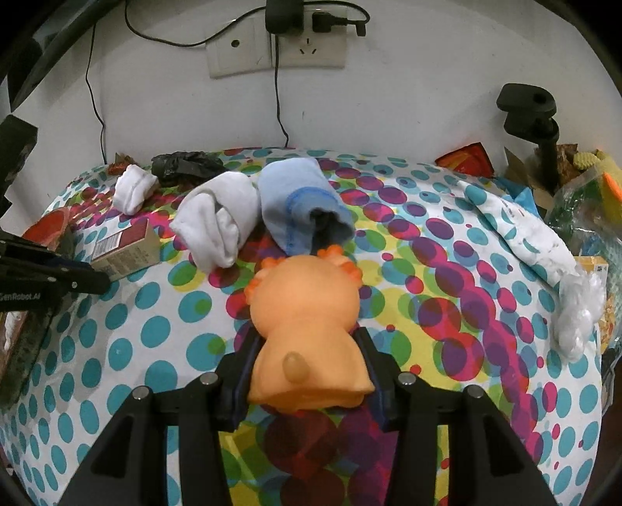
Query: please estimate depth for the dotted cloth at (x=447, y=311)
A: 72 mm B: 134 mm
Result: B
Query: Is the surface at (x=504, y=193) farther from the camera than the surface at (x=486, y=244), or is it the other way around?
A: the surface at (x=504, y=193) B: the surface at (x=486, y=244)
Result: A
Query: I'm trying to tell which is farther from the camera, the orange rubber toy at (x=307, y=331) or the white rolled sock at (x=218, y=226).
A: the orange rubber toy B: the white rolled sock
Result: B
Query: How far back from the lens is the light blue rolled sock at (x=299, y=206)?
A: 276 mm B: 134 mm
Result: B
